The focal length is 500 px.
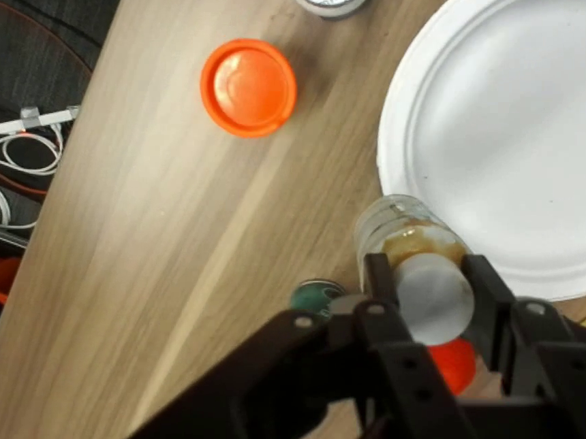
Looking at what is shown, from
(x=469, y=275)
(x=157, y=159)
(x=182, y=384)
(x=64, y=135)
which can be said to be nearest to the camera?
(x=469, y=275)

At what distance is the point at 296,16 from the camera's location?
303mm

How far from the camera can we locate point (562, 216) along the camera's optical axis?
1.068 ft

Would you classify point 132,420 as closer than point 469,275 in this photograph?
No

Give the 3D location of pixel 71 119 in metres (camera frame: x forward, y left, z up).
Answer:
(1.469, 0.619, 0.283)

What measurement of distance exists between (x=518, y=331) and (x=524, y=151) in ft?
0.76

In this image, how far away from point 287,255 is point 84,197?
145 mm

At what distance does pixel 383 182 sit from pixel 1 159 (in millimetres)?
1554

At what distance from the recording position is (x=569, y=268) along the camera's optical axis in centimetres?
32.9

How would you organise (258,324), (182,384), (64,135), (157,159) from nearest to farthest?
1. (157,159)
2. (258,324)
3. (182,384)
4. (64,135)

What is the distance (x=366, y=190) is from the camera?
0.34 metres

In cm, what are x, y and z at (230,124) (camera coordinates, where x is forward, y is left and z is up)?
(27.1, 3.3, 5.1)

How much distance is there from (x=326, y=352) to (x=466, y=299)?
0.193ft

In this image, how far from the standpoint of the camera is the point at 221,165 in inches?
13.36

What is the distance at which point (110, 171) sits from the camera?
1.145ft

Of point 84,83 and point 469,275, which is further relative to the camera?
point 84,83

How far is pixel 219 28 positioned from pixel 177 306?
199 mm

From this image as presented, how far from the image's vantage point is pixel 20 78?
58.22 inches

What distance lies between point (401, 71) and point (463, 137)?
6.4cm

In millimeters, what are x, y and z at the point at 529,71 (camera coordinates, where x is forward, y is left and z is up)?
(296, -145, 91)

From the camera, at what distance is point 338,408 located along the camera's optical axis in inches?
15.65

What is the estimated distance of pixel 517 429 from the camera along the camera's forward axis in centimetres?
8.6

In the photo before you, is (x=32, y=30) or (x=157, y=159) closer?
(x=157, y=159)
